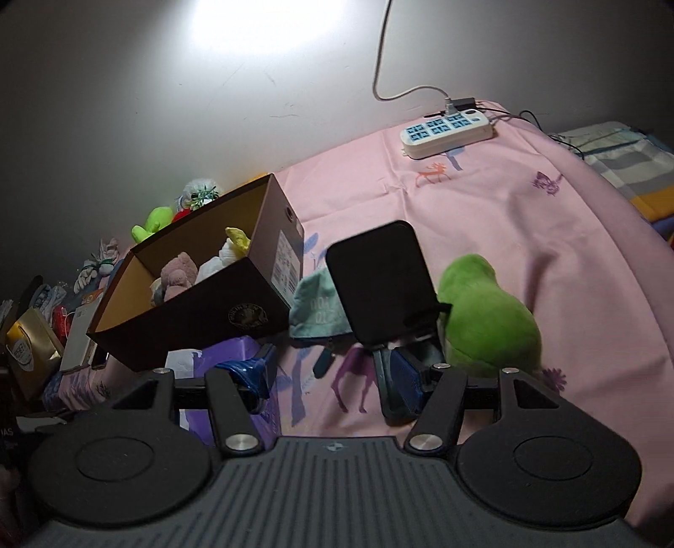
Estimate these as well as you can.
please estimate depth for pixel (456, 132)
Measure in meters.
0.484 meters
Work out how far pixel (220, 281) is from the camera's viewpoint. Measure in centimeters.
30.3 centimeters
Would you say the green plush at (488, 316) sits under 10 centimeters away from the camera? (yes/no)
no
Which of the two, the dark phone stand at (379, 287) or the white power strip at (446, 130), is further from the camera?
the white power strip
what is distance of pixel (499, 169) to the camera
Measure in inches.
16.3 inches
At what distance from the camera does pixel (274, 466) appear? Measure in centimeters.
4.9 centimeters
